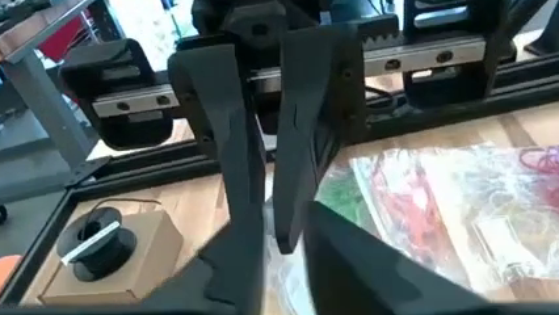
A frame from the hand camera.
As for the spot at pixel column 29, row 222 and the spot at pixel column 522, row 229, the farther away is the spot at pixel column 29, row 222.
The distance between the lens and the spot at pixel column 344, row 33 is 15.7 cm.
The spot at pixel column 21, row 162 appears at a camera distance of 190.0 cm.
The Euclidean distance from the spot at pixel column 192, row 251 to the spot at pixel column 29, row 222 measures 216.9 cm.
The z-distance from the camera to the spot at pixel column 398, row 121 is 52.0 cm.
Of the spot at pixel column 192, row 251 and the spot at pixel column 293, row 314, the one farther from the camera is the spot at pixel column 192, row 251.
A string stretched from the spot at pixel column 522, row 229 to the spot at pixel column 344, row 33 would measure 28.2 cm.
